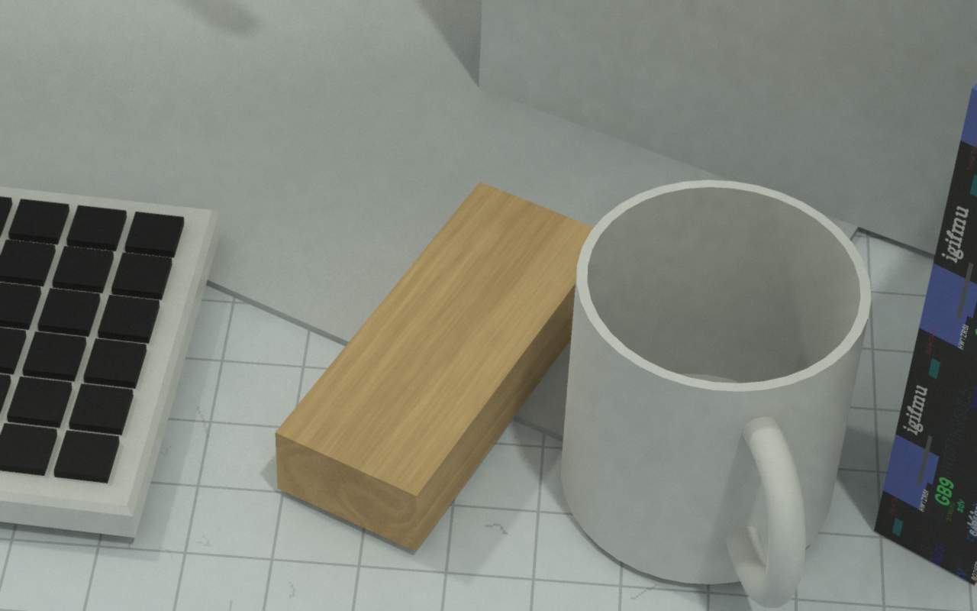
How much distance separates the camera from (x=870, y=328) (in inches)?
33.20

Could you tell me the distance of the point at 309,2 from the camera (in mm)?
944

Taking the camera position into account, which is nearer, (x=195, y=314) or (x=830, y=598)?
(x=830, y=598)

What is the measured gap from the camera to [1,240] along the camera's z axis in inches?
32.87

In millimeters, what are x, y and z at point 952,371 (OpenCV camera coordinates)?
(129, 18, 722)

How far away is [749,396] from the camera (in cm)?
70.6

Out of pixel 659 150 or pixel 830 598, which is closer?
pixel 830 598

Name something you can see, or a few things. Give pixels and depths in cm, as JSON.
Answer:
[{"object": "mug", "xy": [701, 441], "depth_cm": 72.0}]

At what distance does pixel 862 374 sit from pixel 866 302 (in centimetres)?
10.4

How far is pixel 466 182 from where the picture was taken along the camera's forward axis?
2.889 ft

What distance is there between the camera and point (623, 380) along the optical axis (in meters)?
0.72

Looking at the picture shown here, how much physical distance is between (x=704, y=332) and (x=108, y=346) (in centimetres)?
18.5

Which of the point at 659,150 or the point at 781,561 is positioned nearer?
the point at 781,561

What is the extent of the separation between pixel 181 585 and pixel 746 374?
188mm

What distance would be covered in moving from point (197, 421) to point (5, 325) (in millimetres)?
67

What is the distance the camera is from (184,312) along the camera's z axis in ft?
2.68

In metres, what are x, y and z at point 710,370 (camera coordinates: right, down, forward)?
(0.070, 0.021, 0.816)

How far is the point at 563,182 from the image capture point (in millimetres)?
882
